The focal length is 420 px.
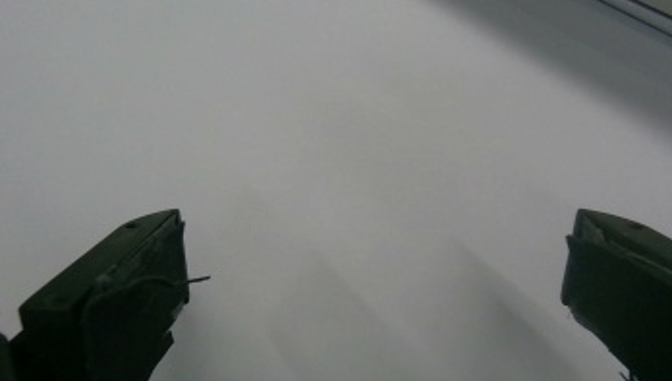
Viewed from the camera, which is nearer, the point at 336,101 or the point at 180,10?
the point at 336,101

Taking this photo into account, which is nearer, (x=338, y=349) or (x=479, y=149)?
(x=338, y=349)

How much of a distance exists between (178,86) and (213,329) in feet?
0.325

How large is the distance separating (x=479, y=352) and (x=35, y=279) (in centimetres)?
13.8

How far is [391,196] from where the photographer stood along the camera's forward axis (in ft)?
0.455

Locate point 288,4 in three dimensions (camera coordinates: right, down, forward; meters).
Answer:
(-0.021, -0.082, 0.188)

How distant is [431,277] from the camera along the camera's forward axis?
0.409 ft

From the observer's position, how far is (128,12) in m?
0.194

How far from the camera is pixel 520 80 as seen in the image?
0.520 feet

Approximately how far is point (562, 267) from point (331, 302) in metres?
0.070

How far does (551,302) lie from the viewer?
4.67 inches

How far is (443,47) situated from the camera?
169 mm

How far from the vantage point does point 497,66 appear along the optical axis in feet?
0.533

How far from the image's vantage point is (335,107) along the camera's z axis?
0.519ft

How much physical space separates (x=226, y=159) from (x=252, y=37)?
61mm

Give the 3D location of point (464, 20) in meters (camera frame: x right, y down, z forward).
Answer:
(0.053, -0.071, 0.176)

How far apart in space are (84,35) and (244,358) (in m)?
0.161

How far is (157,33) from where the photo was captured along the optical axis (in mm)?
185

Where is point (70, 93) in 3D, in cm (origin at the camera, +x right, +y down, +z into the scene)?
(-10.8, -3.9, 17.1)

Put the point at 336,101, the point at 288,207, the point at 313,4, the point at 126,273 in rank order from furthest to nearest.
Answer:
the point at 313,4
the point at 336,101
the point at 288,207
the point at 126,273

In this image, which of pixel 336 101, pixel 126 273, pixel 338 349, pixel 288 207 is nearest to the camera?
pixel 126 273

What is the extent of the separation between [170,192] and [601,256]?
0.416ft

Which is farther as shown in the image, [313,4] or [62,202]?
[313,4]
